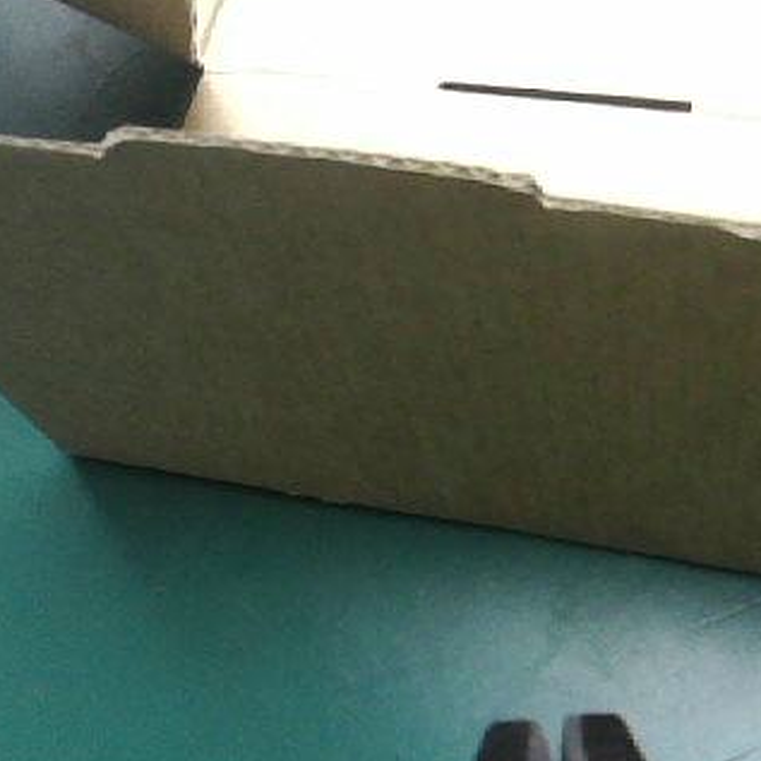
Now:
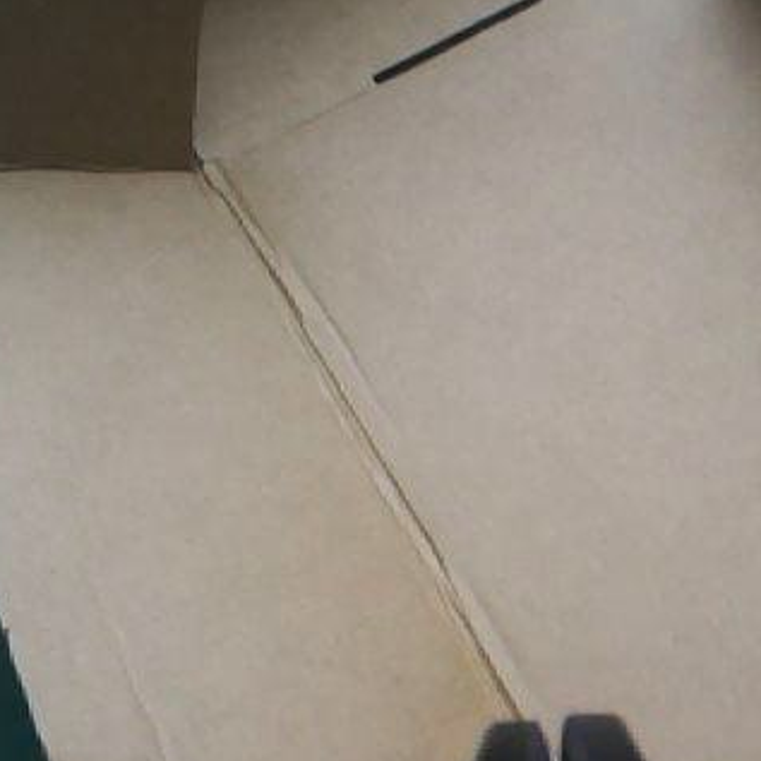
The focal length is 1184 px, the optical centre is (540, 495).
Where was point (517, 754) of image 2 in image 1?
on the gripper
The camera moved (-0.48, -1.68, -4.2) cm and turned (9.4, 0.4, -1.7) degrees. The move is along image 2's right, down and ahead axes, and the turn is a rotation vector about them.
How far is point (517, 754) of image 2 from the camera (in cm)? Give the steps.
In image 1: it moves with the camera, so can't triangulate
Depth: about 10.6 cm
